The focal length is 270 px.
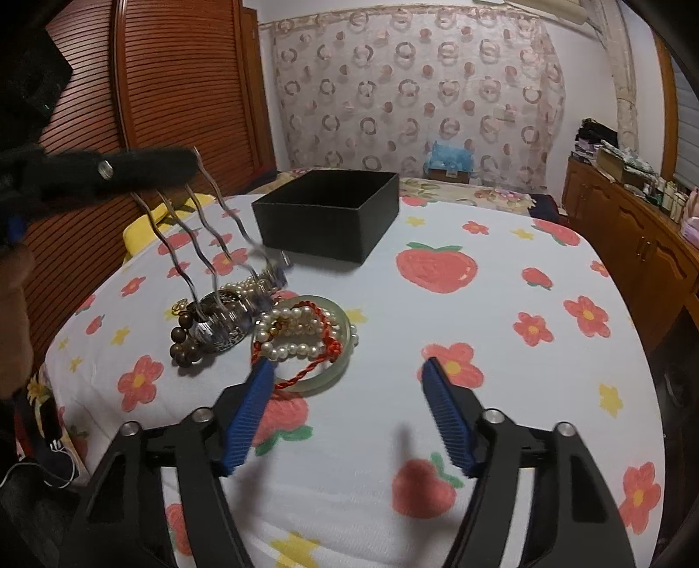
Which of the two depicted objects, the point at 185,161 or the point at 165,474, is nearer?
the point at 185,161

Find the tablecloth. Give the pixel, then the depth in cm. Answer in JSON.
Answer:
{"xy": [502, 245], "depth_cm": 26.7}

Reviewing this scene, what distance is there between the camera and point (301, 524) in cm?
9.7

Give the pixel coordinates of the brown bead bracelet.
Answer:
(181, 345)

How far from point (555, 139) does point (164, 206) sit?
240.3 centimetres

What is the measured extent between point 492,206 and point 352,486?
1253 millimetres

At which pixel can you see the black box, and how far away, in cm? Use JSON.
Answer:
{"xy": [327, 214], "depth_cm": 23.7}

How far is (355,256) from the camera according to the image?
256mm

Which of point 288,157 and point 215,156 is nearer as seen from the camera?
point 215,156

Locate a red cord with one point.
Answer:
(329, 344)

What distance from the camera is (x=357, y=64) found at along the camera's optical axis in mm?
1499

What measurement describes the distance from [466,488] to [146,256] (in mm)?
489

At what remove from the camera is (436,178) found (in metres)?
1.735

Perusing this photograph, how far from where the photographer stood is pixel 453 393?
0.088 meters

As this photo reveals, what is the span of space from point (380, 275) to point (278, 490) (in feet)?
0.630

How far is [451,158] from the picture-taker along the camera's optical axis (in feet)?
5.686

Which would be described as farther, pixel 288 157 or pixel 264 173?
pixel 288 157

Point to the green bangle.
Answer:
(336, 372)

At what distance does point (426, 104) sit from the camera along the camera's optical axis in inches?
62.47

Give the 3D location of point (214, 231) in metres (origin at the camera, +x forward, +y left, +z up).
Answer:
(0.362, 0.201, 0.096)

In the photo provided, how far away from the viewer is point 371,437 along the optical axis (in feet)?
0.439

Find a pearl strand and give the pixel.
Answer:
(288,326)

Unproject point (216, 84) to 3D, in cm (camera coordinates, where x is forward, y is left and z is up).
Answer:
(84.7, 61.1, 98.0)
